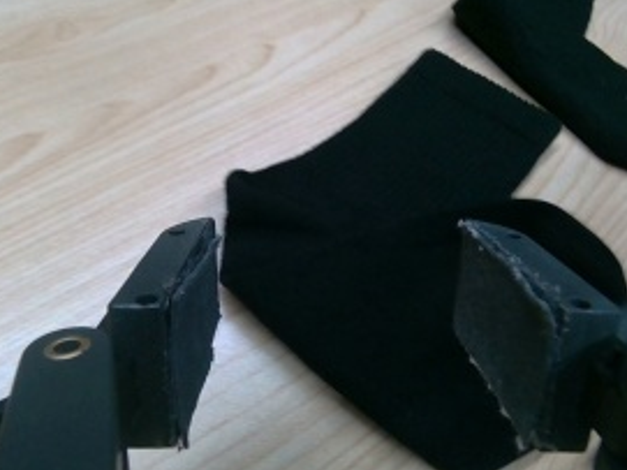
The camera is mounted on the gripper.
The z-distance from the camera to point 482,246 is 10 centimetres.
The z-distance from the camera to point 482,35 is 27 centimetres.
The z-distance from the camera to point 174,137 is 21 centimetres.
The z-distance from the camera to point 623,123 is 25 centimetres.
The z-distance from the camera to point 514,304 is 8 centimetres.
The z-distance from the camera to point 406,26 is 28 centimetres.
The estimated depth of point 355,408 from the camera is 16 centimetres.
As the crow flies, point 406,26 to point 514,304 is 23 centimetres.
